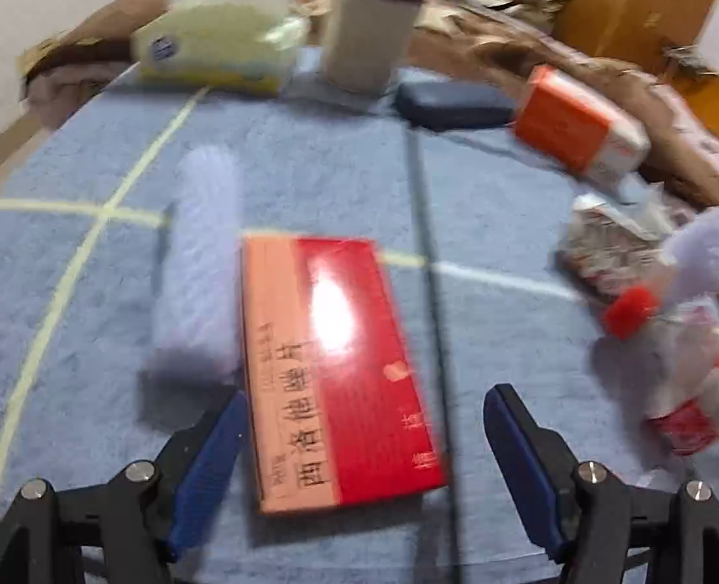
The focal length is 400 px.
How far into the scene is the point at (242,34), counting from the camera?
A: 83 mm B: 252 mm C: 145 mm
B
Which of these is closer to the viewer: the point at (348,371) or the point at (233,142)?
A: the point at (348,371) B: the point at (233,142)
A
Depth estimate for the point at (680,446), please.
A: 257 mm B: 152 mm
B
